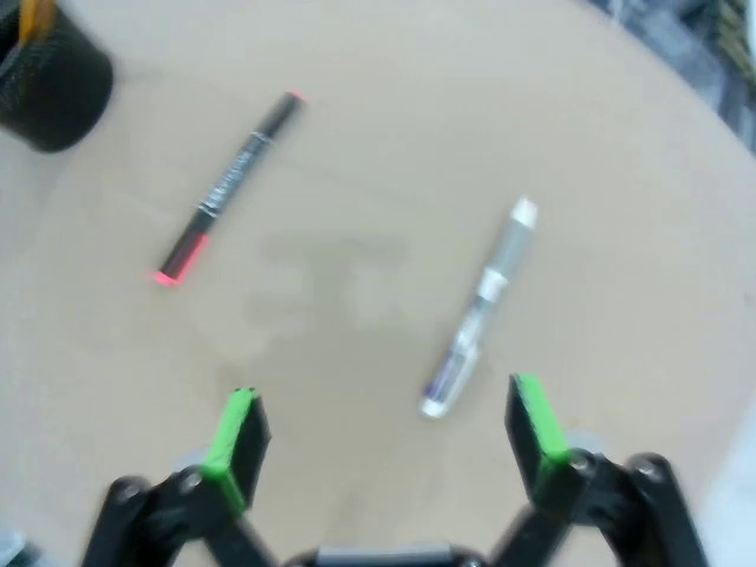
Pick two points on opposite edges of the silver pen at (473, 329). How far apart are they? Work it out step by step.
True span: about 14.6 cm
Edge pixels: (431, 417), (533, 204)
Apparent span = sqrt((533 - 431)^2 + (417 - 204)^2) = 236 px
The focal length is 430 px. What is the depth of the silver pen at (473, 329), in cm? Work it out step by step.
Distance = focal length * true span / apparent span = 430 * 14.6 / 236 = 26.6 cm
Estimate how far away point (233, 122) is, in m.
0.230
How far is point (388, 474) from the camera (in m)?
0.249
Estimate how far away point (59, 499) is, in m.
0.218
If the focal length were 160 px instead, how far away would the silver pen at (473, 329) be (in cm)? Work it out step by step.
Distance = focal length * true span / apparent span = 160 * 14.6 / 236 = 9.9 cm
